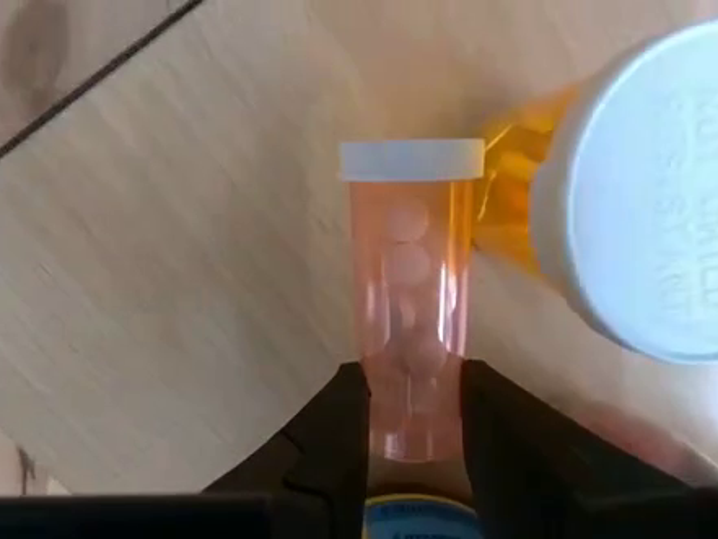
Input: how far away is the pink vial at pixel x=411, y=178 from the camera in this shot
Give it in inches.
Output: 3.7 in from the camera.
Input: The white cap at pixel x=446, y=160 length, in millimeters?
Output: 25 mm or so.
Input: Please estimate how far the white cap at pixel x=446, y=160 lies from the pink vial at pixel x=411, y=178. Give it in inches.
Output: roughly 0.3 in
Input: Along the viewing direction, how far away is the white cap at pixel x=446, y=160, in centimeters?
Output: 9.0 cm.
